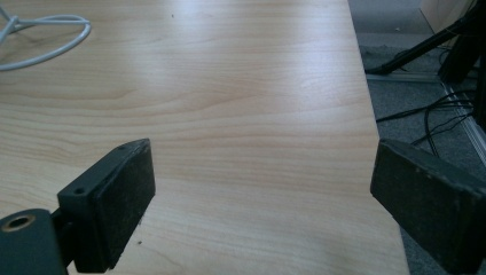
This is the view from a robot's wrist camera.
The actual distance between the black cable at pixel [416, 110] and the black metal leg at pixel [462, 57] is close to 11.8 inches.
